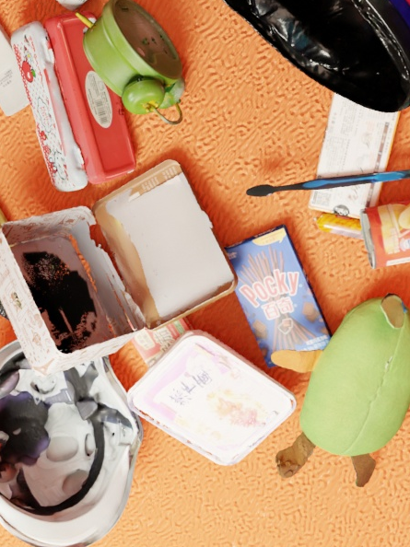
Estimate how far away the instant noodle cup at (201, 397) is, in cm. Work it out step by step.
Edge pixels: (157, 360), (265, 438)
Physical size ≈ 16.1 cm
Size in the image = sqrt((265 - 157)^2 + (438 - 360)^2) = 133 px
Focal length ≈ 850 px
Distance = focal length * physical size / size in the image = 850 * 16.1 / 133 = 102.9 cm
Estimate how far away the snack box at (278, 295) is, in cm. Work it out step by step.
Edge pixels: (252, 237), (300, 351)
Physical size ≈ 14.8 cm
Size in the image = sqrt((300 - 252)^2 + (351 - 237)^2) = 124 px
Distance = focal length * physical size / size in the image = 850 * 14.8 / 124 = 101.5 cm
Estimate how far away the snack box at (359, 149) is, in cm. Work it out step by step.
Edge pixels: (365, 107), (341, 214)
Physical size ≈ 12.4 cm
Size in the image = sqrt((365 - 341)^2 + (214 - 107)^2) = 110 px
Distance = focal length * physical size / size in the image = 850 * 12.4 / 110 = 95.8 cm
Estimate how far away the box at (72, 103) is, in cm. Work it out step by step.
Edge pixels: (51, 17), (99, 183)
Physical size ≈ 20.7 cm
Size in the image = sqrt((99 - 51)^2 + (183 - 17)^2) = 173 px
Distance = focal length * physical size / size in the image = 850 * 20.7 / 173 = 101.7 cm
